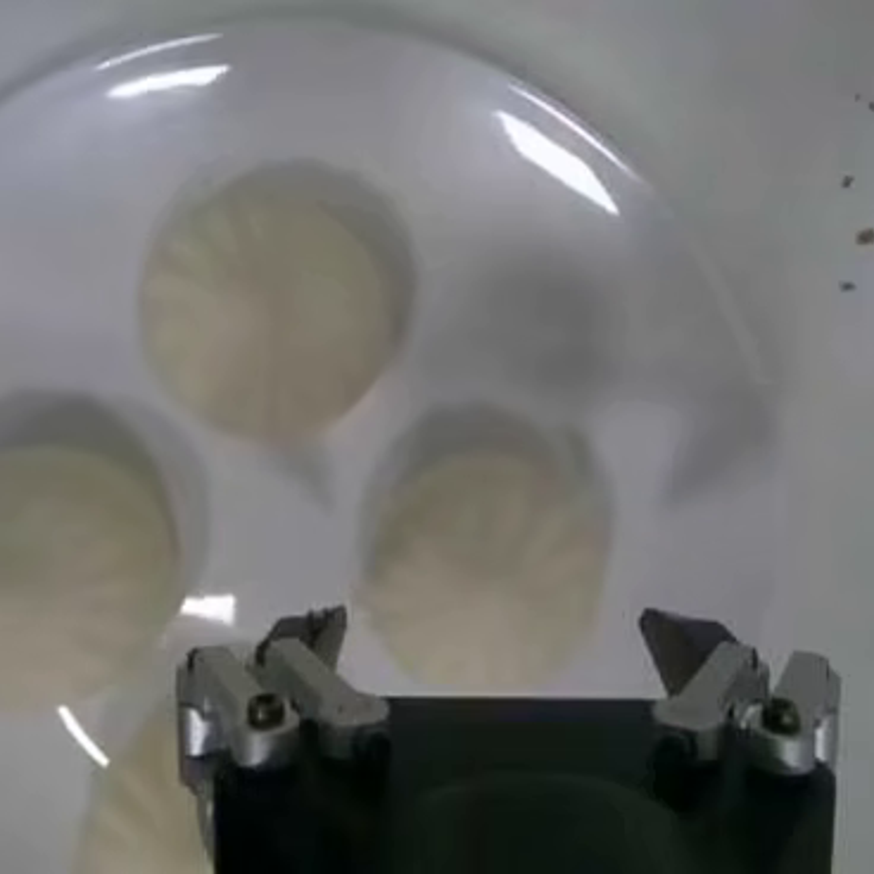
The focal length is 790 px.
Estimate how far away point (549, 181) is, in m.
0.27
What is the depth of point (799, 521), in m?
0.28
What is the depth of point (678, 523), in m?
0.28
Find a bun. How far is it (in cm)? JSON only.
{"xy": [480, 545], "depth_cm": 27.3}
